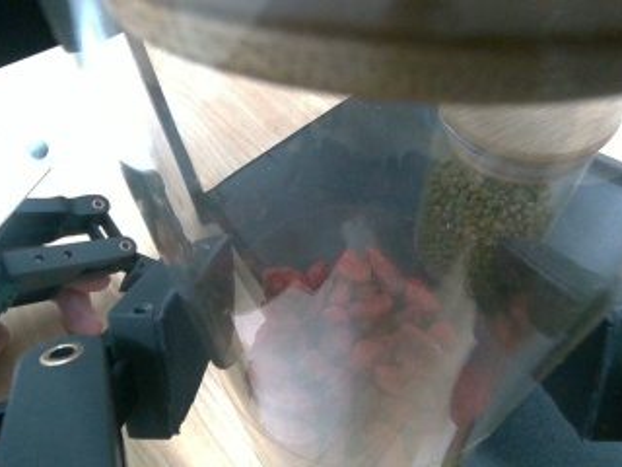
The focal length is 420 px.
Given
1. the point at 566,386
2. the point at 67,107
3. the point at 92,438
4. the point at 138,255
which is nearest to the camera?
the point at 92,438

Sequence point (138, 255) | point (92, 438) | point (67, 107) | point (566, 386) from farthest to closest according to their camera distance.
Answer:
point (67, 107)
point (138, 255)
point (566, 386)
point (92, 438)

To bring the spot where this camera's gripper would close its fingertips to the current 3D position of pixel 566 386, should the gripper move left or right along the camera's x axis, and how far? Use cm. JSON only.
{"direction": "right", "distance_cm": 3.5}

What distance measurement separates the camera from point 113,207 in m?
0.270

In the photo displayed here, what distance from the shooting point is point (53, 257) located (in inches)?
6.58

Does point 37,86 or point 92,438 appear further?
point 37,86

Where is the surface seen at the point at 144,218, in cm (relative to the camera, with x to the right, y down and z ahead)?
(-9.8, -0.9, 25.3)

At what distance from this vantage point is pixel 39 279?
16.4 centimetres

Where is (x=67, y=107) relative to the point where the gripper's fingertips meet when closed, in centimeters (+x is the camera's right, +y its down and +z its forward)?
(-20.9, -10.8, 23.3)

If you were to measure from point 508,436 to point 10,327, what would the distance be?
0.238m

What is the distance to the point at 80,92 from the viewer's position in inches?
14.04

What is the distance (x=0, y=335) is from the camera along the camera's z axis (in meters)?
0.203

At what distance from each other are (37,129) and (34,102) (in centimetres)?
4.3

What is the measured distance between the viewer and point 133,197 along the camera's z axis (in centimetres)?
26.7

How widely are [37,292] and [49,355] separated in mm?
139

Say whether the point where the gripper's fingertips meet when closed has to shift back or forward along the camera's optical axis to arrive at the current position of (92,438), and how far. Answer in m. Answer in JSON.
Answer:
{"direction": "back", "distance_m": 0.061}

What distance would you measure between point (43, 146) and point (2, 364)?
0.144 metres

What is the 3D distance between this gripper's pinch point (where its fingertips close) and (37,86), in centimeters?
38.0

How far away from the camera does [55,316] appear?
0.728 ft

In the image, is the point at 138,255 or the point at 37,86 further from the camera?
the point at 37,86

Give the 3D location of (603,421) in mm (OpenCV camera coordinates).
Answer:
(51, 33, 71)

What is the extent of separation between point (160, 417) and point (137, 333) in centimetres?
1.6

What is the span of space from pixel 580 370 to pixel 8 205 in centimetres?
13.6

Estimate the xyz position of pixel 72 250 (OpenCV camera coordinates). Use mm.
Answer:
(-96, 7, 173)

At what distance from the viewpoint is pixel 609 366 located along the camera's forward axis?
0.069 meters

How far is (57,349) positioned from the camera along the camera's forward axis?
0.066 metres

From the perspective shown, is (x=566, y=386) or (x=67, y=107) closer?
(x=566, y=386)
